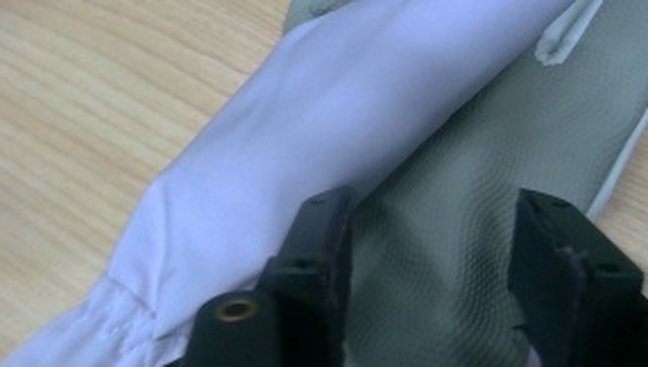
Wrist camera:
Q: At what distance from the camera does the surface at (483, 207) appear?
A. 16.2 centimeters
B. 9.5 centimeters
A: B
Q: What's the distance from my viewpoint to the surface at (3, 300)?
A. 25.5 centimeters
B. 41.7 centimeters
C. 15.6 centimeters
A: C
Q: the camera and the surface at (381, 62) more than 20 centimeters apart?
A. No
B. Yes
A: A
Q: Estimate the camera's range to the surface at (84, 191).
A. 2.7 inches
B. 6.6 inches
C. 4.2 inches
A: B
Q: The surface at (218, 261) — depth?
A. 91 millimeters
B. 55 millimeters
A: A
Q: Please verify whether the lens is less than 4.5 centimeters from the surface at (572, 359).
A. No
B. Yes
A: A
